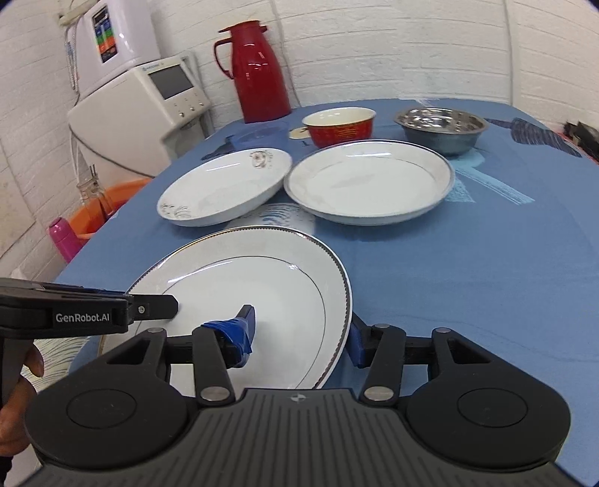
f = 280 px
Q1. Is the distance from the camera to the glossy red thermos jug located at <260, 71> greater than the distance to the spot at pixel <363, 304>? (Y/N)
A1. Y

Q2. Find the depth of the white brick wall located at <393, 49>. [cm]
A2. About 59.9 cm

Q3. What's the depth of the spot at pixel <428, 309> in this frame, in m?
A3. About 0.174 m

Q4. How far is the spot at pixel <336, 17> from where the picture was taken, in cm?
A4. About 57.3 cm

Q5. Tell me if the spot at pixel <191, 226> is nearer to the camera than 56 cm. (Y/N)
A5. Y

